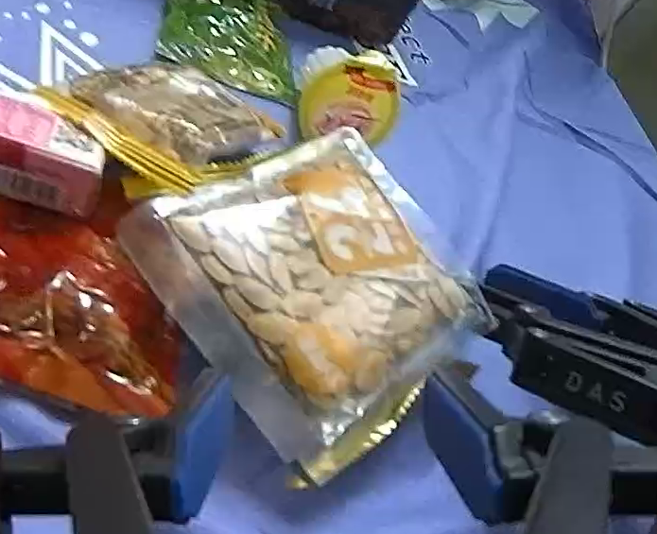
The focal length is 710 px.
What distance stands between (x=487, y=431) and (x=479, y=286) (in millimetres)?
163

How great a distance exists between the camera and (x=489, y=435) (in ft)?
0.351

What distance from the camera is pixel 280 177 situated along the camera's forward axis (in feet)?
0.742

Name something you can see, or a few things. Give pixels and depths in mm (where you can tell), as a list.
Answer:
- yellow-edged nut packet (171, 121): 229 mm
- yellow-lidded jelly cup (351, 111)
- red packet (47, 318): 181 mm
- green packet (228, 31): 321 mm
- clear seed packet (311, 282)

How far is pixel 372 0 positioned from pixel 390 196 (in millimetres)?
188

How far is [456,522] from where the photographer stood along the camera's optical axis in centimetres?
22.4

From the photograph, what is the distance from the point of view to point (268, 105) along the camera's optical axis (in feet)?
1.026

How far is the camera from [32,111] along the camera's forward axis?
202mm

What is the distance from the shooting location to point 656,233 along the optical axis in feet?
1.527

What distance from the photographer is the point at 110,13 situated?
11.40 inches

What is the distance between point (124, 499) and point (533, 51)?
51.1 centimetres

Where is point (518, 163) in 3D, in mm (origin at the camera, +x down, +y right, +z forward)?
(-61, 114, 409)

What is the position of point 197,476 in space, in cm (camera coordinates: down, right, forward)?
(3.3, -2.0, 10.5)

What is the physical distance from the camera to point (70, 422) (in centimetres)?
17.8

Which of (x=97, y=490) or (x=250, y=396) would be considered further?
(x=250, y=396)

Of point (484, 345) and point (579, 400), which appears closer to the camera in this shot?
point (579, 400)

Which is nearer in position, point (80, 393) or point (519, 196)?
point (80, 393)

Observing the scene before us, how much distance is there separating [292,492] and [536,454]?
0.114 metres
